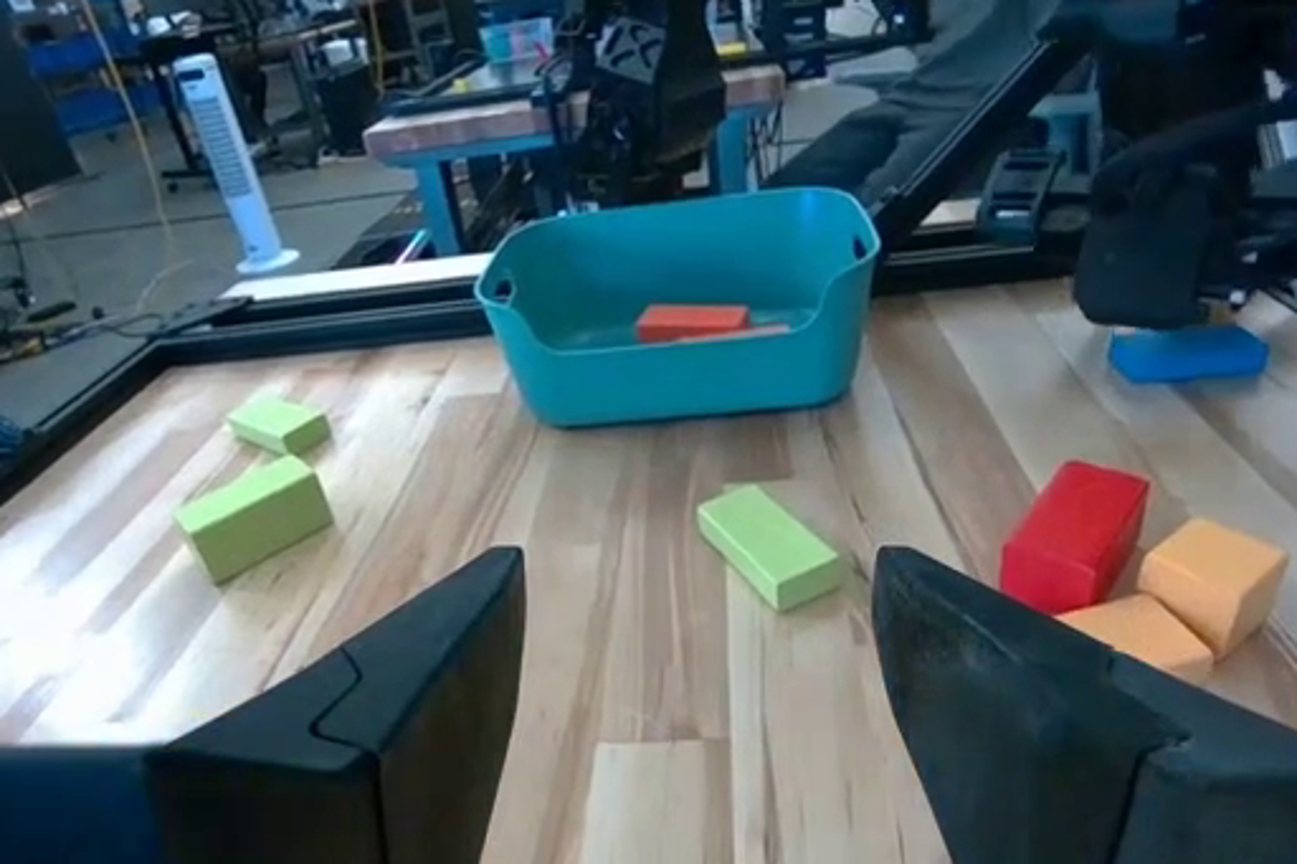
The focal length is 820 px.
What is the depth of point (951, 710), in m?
0.09
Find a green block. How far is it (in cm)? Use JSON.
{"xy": [766, 543], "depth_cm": 32.0}
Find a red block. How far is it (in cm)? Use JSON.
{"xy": [1070, 548], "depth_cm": 27.1}
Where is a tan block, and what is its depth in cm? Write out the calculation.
Position in the image: (1212, 568)
Edges: (1180, 616), (1248, 538)
Size in the image = √((1248 − 1180)² + (616 − 538)²) = 103 px
Actual size ≈ 3.4 cm
Distance = focal length × actual size ÷ size in the image = 820 × 3.4 ÷ 103 = 27.1 cm
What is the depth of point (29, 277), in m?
3.82
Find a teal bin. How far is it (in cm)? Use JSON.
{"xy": [771, 249], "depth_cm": 50.1}
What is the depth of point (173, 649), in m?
0.34
